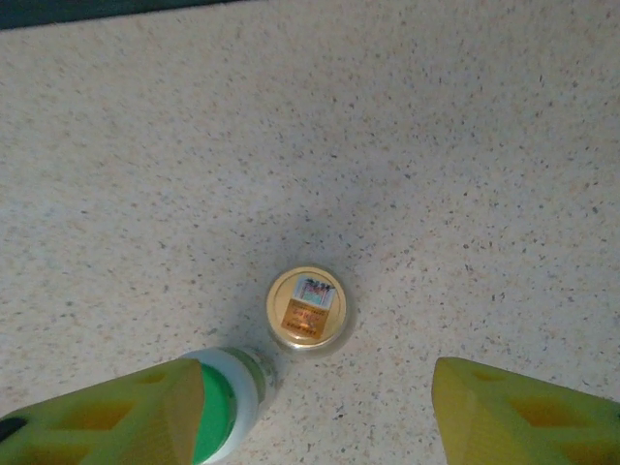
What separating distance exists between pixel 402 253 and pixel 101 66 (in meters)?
0.299

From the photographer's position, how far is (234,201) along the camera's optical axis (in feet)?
0.944

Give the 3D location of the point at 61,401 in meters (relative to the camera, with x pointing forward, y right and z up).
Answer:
(0.069, -0.046, -0.030)

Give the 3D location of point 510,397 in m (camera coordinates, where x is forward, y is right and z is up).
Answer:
(0.069, 0.036, -0.030)

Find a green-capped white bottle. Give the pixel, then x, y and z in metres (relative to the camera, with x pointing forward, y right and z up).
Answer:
[225, 412], at (0.152, -0.035, -0.071)

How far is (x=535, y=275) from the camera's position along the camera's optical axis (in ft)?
0.863

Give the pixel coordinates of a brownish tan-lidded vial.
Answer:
(308,308)

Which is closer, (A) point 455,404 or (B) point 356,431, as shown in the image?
(A) point 455,404

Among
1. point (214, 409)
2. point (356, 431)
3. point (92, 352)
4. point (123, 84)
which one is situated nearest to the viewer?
point (214, 409)

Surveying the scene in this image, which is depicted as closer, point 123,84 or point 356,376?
point 356,376

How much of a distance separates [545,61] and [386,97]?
13.5cm

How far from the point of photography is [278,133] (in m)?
0.301

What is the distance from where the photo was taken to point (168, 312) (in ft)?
0.882

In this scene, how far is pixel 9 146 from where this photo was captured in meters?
0.309

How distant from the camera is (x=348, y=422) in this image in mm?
245

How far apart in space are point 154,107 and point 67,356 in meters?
0.202

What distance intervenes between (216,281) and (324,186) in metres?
0.106

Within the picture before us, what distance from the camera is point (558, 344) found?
0.823 feet

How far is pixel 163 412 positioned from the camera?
71 millimetres
